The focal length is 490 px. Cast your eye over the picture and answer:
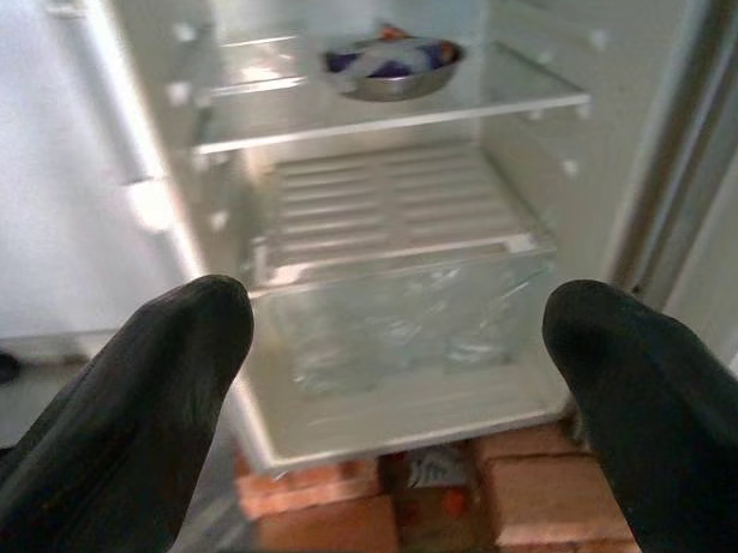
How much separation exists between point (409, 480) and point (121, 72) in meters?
0.756

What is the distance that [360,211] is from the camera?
0.604 meters

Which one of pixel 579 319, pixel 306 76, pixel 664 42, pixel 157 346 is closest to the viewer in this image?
pixel 157 346

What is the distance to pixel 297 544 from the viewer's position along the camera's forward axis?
72.6 centimetres

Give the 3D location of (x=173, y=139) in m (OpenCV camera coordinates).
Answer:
(-0.154, -0.108, 0.386)

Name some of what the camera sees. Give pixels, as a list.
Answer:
- clear crisper drawer (401, 296)

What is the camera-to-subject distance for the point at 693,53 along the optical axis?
356 mm

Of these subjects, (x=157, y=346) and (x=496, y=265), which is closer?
(x=157, y=346)

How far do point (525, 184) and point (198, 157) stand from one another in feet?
1.300

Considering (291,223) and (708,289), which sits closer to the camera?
(708,289)

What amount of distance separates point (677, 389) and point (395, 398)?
649 mm

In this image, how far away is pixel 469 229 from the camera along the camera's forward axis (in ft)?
1.847

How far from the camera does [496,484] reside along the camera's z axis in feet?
2.126

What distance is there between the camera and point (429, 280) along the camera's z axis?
23.53 inches

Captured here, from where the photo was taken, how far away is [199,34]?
0.513 meters

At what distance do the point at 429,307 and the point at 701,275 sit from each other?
1.002ft

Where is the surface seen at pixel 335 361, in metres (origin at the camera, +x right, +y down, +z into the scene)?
(-0.046, 0.118, 0.680)

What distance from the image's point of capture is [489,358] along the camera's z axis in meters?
0.712
